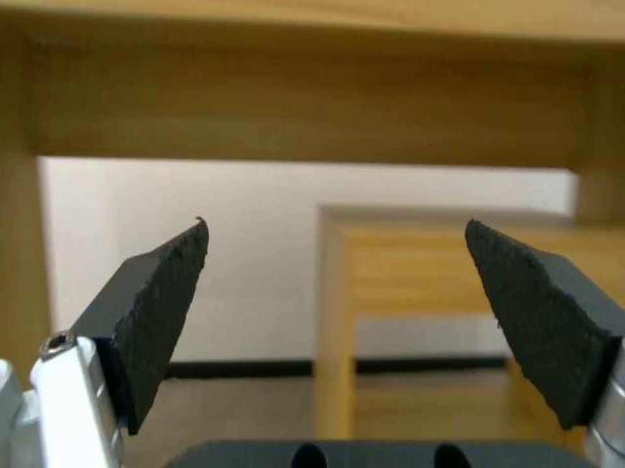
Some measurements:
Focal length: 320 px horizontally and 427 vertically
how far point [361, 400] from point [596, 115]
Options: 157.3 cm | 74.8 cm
74.8 cm
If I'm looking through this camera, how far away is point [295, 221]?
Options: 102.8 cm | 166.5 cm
102.8 cm
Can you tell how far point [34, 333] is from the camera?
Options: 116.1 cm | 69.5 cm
69.5 cm
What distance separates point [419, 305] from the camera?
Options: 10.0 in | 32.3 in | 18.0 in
18.0 in
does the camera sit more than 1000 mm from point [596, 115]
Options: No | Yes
No
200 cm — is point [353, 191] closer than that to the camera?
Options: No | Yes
Yes
